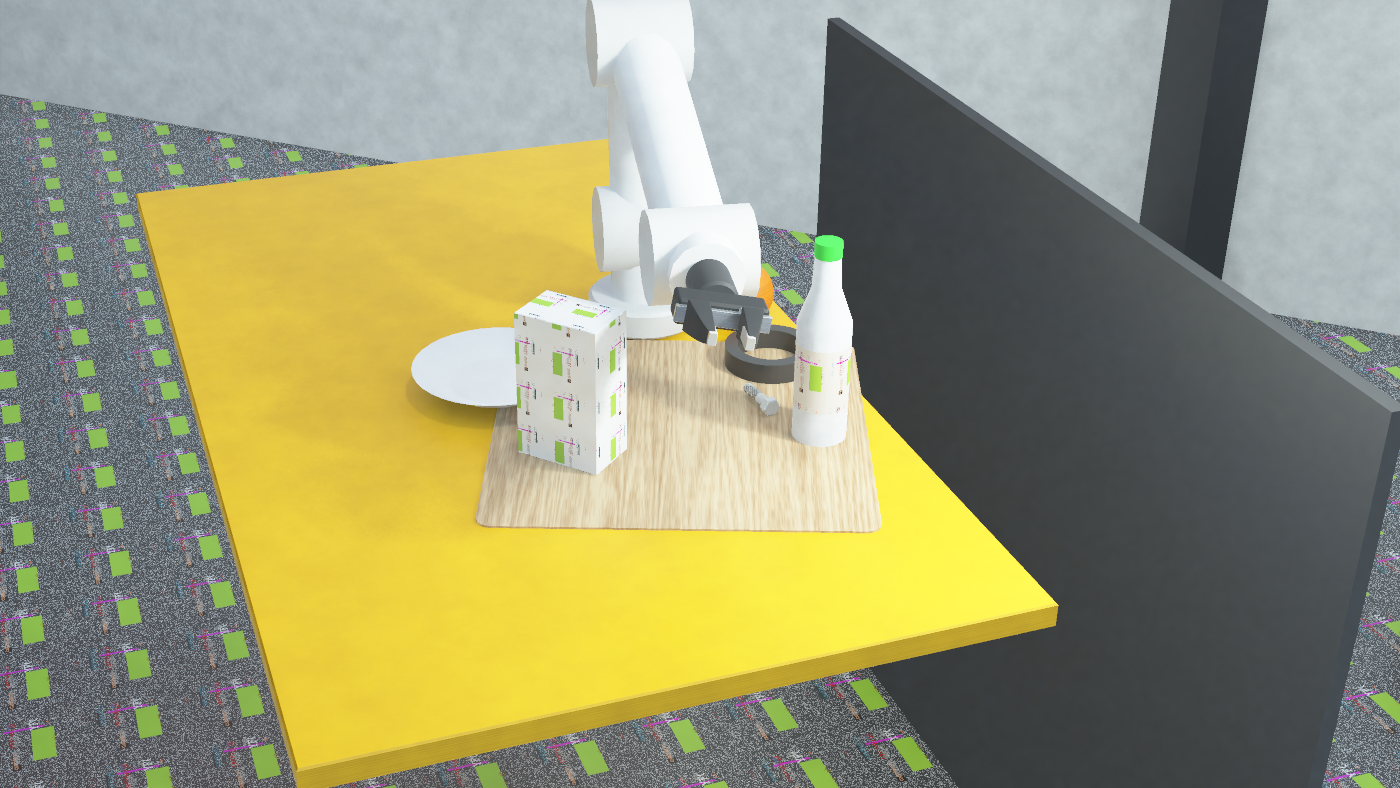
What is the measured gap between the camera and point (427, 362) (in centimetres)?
212.4

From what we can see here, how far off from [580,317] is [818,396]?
0.275 m

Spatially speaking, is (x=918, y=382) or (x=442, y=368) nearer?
(x=442, y=368)

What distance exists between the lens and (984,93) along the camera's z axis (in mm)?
4403

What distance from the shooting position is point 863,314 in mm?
2926

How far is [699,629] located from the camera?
1709 mm

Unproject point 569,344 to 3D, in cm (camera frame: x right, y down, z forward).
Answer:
(-13.4, -5.1, 188.5)

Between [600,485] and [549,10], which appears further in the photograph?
[549,10]

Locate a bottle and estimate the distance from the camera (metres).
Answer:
(823, 352), 1.949 metres

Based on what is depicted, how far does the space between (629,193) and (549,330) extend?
33.6 centimetres

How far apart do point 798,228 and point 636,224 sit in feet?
8.581

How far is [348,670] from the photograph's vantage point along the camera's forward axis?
1.646 meters

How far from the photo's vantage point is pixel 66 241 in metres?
4.628

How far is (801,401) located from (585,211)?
69.6cm

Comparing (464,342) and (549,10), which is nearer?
(464,342)

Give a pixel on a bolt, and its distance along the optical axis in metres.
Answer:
(764, 401), 2.058 metres

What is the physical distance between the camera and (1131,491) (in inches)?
88.71

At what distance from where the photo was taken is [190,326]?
2.240m

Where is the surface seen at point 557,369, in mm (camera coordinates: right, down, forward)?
(-148, -25, 1907)
